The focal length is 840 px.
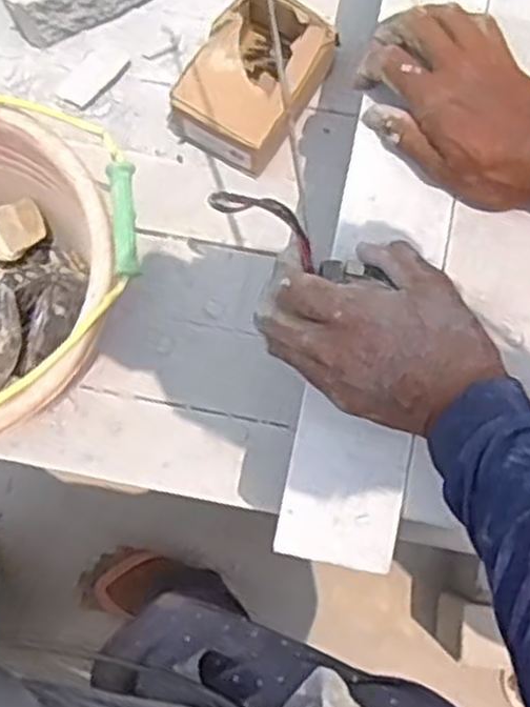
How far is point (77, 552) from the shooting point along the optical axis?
4.120ft

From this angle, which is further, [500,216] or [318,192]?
[318,192]

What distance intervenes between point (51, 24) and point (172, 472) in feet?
1.391

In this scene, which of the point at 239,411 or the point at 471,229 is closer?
the point at 471,229

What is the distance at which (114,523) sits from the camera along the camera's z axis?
1276mm

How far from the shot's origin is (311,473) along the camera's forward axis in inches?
21.21

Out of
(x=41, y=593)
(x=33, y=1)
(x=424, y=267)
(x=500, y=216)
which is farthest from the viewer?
(x=41, y=593)

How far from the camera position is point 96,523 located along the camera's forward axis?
1.268 metres

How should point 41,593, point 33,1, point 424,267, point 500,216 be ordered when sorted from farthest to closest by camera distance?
point 41,593 → point 33,1 → point 500,216 → point 424,267

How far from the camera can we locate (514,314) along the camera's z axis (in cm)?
54.5

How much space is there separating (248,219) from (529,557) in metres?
0.459

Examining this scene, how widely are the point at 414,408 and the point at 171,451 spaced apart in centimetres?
31.8

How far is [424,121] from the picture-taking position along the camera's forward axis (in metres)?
0.532

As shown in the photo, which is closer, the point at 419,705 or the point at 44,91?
the point at 419,705

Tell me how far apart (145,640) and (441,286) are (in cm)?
39.9

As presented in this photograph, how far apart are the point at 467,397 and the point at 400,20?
25.6 cm

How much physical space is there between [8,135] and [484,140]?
0.334 metres

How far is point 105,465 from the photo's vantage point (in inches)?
29.04

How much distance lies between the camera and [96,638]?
1.219 m

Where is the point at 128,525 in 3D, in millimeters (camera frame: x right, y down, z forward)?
(-202, 254, 1276)

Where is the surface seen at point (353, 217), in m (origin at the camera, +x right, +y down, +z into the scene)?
(0.060, -0.092, 0.560)

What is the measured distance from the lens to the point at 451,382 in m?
0.458

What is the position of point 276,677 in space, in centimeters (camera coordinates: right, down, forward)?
(0.8, 21.7, 58.0)
